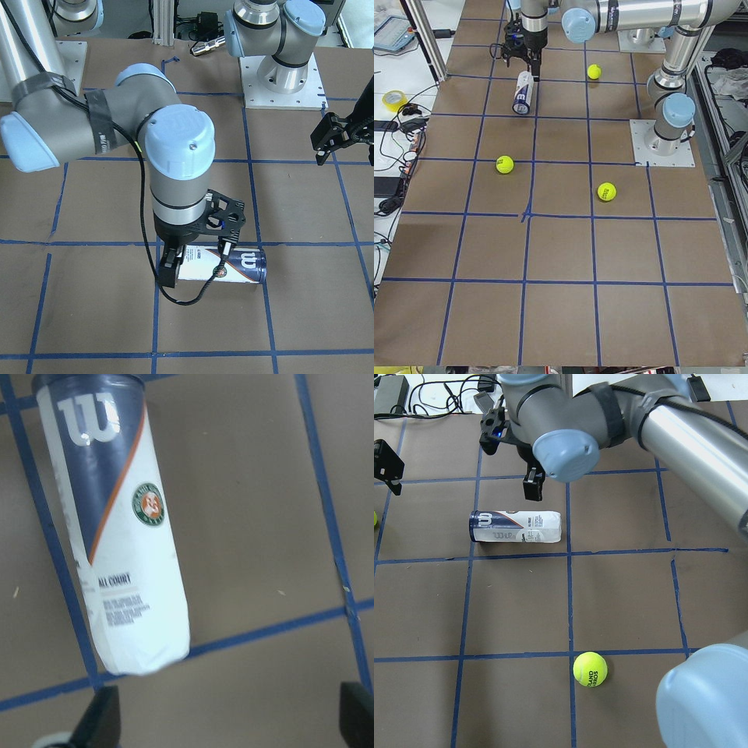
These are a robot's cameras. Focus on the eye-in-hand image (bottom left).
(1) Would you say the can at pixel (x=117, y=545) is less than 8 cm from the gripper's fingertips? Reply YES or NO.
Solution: NO
